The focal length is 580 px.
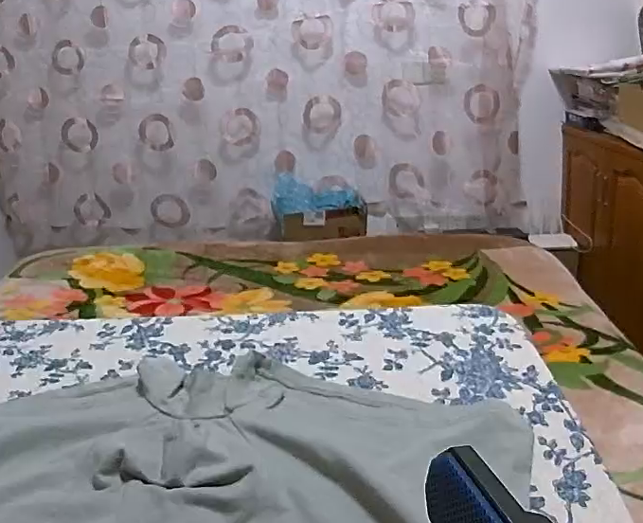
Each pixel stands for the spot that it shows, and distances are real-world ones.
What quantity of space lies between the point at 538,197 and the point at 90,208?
5.586 ft

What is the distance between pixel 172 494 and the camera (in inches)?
13.02

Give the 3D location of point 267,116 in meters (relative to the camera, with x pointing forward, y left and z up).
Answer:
(2.106, 0.178, 0.513)

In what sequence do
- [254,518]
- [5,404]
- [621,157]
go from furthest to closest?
[621,157] > [5,404] > [254,518]

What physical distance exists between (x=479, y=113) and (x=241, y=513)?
6.790 feet

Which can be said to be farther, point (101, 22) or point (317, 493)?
point (101, 22)

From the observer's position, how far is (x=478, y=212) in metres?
2.25

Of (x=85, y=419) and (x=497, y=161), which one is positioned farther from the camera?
(x=497, y=161)

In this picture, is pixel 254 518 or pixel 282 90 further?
pixel 282 90

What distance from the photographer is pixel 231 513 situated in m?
0.31

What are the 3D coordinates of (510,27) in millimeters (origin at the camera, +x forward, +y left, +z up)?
(2081, -747, 857)

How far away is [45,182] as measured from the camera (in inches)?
82.06

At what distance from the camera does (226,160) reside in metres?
2.13

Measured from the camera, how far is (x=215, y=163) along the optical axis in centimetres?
213.2

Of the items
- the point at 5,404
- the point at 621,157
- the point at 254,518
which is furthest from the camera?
the point at 621,157

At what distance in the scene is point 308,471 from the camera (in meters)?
0.35

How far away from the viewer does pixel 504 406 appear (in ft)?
1.40

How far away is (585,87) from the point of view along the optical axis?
1.98 metres

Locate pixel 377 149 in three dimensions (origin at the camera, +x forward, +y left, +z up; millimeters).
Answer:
(2168, -210, 400)

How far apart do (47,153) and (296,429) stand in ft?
6.57

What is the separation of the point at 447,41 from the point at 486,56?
15.8 cm

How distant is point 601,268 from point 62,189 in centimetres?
191.6

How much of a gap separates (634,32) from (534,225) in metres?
0.83
